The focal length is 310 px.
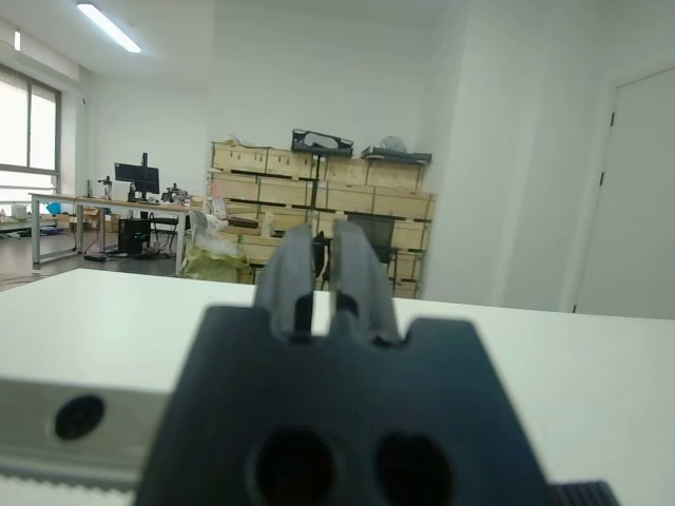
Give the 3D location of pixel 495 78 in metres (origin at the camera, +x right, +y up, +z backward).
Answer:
(1.198, 1.220, -2.137)

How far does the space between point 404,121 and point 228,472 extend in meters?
3.108

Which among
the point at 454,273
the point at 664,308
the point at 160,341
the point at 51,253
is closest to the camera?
the point at 160,341

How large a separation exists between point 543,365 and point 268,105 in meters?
2.855

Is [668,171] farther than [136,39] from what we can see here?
No

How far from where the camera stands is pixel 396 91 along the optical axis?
2757 millimetres

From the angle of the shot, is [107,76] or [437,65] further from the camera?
[107,76]

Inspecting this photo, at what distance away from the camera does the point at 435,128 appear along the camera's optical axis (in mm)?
2495

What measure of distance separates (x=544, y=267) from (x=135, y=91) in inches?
212.97

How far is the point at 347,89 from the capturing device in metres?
2.744

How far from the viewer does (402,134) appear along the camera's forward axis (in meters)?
2.810

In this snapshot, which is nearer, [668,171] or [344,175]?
[668,171]

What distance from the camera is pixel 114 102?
450.7 cm

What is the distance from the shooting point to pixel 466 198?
7.498 feet

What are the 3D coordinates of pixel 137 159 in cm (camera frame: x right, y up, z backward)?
(-266.8, 137.6, -449.5)

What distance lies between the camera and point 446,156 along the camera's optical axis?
227.5cm

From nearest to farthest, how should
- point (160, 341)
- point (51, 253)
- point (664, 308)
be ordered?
1. point (160, 341)
2. point (664, 308)
3. point (51, 253)

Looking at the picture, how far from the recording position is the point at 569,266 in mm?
2194

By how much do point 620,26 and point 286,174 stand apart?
2.461 m

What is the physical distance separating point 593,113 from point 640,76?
345 millimetres

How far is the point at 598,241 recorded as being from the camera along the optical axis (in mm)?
2010

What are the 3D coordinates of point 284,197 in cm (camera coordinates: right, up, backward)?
(-31.0, 46.9, -255.7)

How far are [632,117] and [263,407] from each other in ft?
9.044
